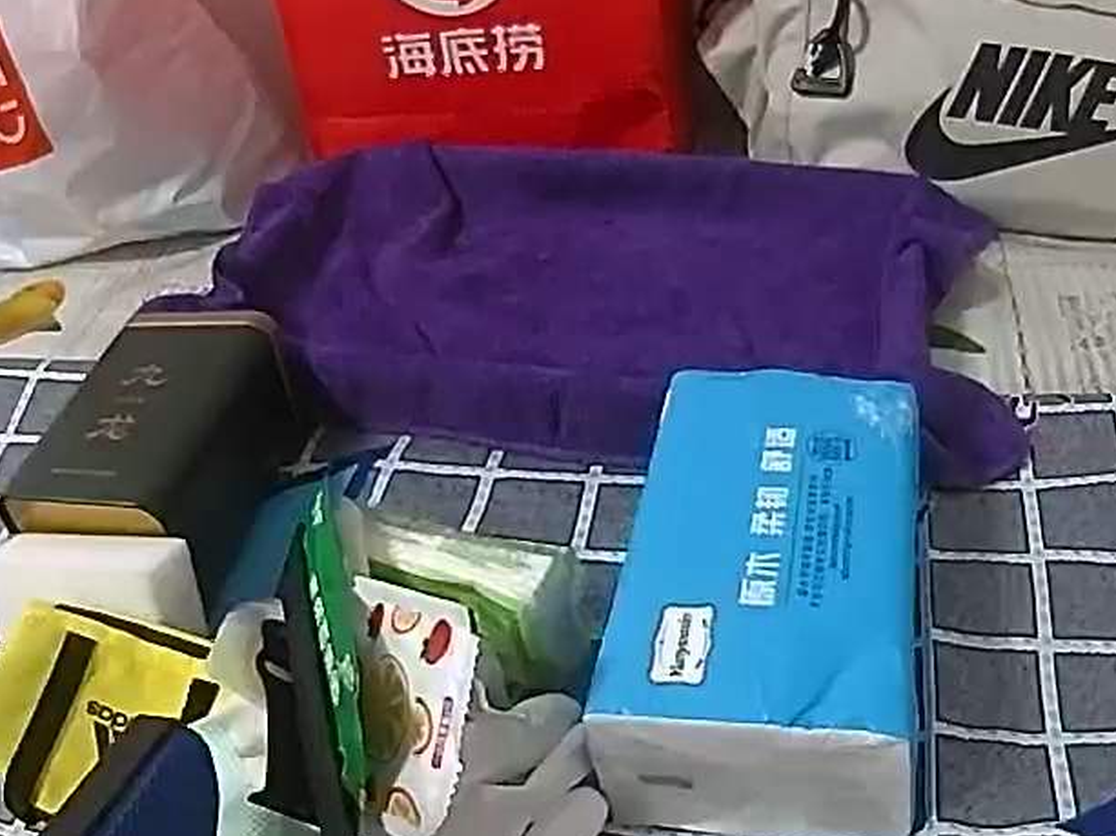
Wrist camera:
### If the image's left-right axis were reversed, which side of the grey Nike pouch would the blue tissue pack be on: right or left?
right

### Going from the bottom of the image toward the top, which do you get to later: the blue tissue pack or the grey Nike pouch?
the grey Nike pouch

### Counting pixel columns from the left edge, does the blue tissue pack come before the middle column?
no

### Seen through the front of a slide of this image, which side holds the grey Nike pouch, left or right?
right

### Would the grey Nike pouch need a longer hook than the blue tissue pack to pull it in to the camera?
yes

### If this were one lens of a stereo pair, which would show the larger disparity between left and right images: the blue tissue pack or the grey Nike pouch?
the blue tissue pack

